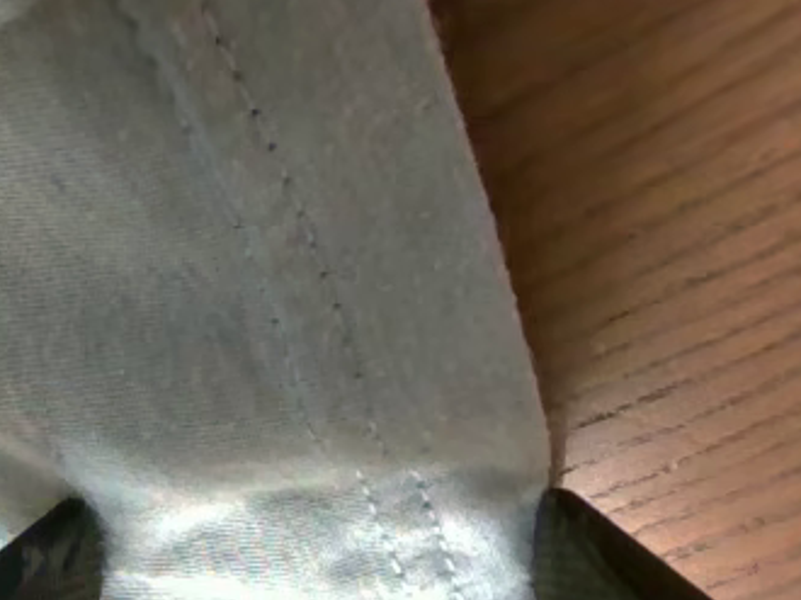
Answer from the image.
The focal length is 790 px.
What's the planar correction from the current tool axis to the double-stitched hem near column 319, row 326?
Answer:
right 1 mm, up 32 mm
